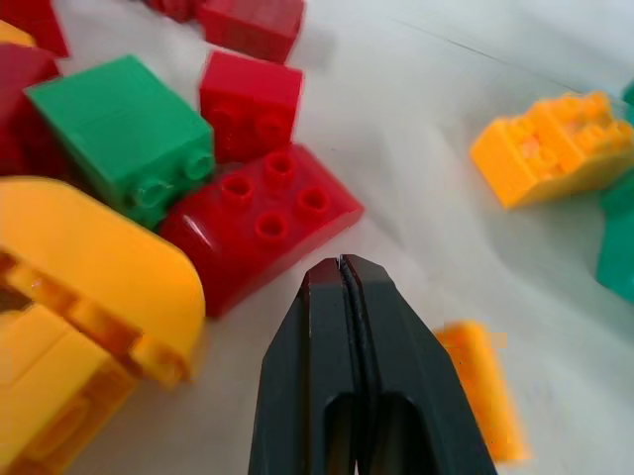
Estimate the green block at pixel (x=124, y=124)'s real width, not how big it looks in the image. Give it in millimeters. It's about 42 mm across.
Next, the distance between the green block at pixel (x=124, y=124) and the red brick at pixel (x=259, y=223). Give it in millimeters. roughly 43 mm
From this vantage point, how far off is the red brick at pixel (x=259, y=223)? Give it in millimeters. That's 107 mm.
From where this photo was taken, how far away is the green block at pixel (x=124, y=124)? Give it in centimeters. 10.1 cm from the camera.
